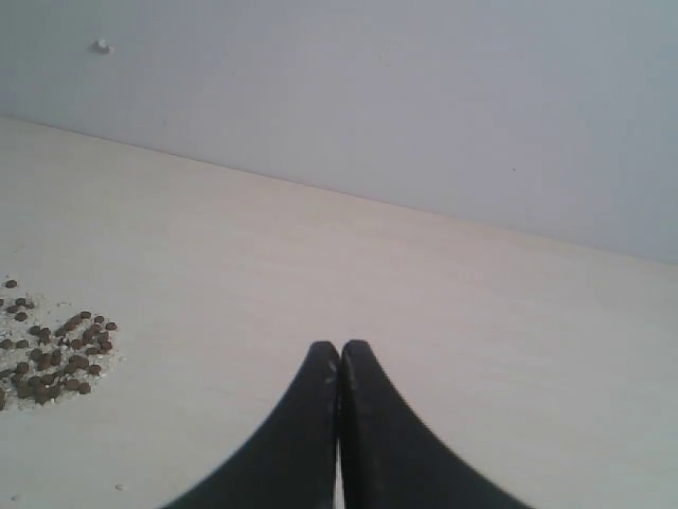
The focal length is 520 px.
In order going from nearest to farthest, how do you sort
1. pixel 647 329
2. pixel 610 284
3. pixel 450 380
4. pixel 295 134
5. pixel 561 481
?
pixel 561 481 < pixel 450 380 < pixel 647 329 < pixel 610 284 < pixel 295 134

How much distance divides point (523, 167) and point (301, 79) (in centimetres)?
28.6

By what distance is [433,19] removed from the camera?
0.564 meters

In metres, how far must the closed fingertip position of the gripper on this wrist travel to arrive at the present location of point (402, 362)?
0.312

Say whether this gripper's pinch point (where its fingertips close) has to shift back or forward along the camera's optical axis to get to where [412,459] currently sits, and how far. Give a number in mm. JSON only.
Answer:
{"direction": "back", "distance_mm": 48}

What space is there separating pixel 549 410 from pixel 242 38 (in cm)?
51.2

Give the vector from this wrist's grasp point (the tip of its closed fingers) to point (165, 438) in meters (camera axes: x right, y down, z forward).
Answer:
(-0.107, 0.095, 0.208)

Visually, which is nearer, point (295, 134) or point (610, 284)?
point (610, 284)

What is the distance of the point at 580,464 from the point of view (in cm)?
35.7

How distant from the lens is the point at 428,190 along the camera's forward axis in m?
0.667

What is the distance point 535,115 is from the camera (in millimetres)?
589

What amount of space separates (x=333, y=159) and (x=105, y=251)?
30.2 cm

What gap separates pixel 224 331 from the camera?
42.1cm

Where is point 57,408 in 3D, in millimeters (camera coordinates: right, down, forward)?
(-178, 110, 336)

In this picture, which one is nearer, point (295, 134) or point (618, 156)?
point (618, 156)

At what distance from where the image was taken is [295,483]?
6.5 cm

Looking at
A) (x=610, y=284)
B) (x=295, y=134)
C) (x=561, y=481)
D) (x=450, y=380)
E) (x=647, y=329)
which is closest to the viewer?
(x=561, y=481)

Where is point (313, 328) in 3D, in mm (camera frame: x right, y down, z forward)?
(-21, 78, 440)

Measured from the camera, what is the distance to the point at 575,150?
59.8cm

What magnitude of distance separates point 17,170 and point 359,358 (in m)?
0.643

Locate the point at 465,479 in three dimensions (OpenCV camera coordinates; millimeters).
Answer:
(16, 31, 67)

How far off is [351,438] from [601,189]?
61.5cm

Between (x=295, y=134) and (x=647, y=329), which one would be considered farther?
(x=295, y=134)

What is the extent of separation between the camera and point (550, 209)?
641mm

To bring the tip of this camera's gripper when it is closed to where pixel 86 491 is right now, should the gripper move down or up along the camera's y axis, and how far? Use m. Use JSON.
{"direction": "down", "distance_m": 0.110}

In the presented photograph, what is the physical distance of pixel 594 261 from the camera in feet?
2.048

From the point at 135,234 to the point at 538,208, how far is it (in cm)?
46.7
